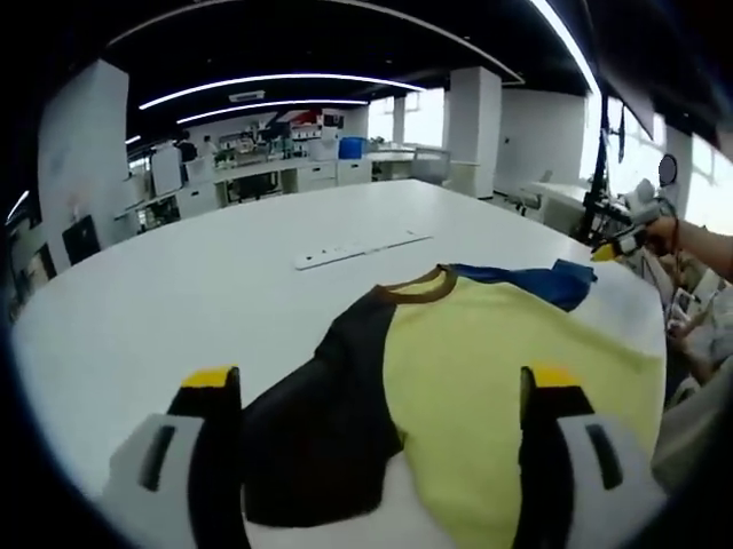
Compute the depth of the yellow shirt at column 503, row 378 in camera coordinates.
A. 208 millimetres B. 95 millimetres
A

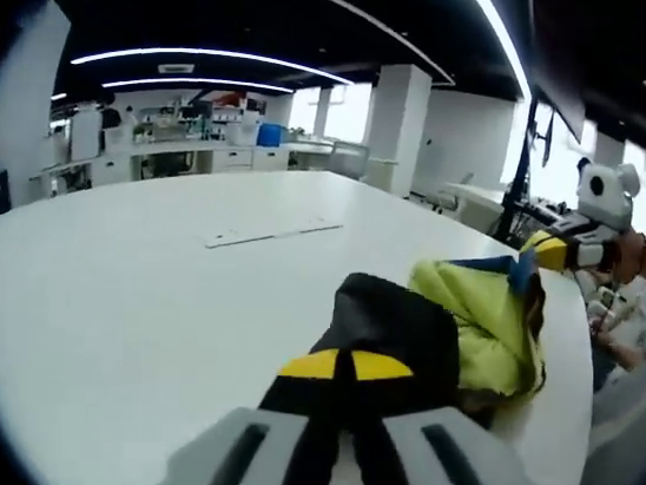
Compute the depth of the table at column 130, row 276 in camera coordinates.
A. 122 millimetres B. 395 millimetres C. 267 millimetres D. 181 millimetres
C

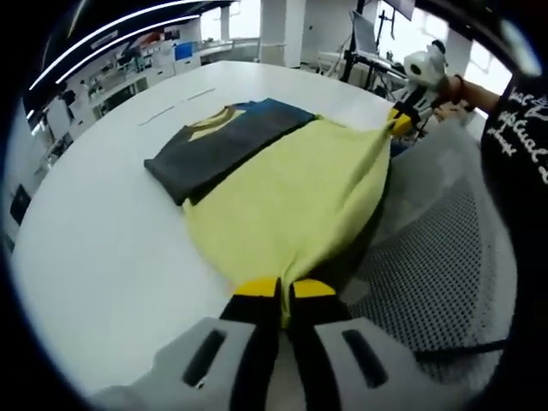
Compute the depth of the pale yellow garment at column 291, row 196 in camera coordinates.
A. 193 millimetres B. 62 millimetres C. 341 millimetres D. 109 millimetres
A

